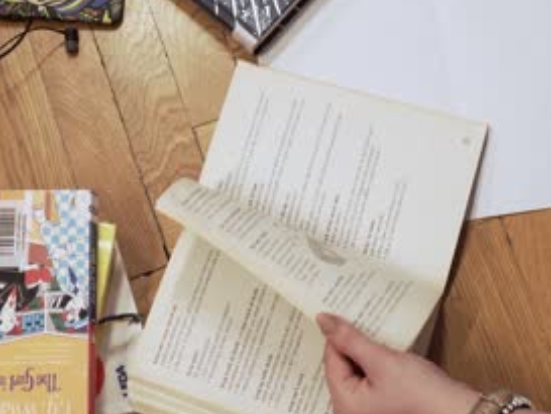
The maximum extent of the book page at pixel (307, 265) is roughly 20.5 centimetres.
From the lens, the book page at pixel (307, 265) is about 111.3 centimetres away.
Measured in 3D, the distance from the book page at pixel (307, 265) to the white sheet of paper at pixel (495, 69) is 22.7 centimetres.
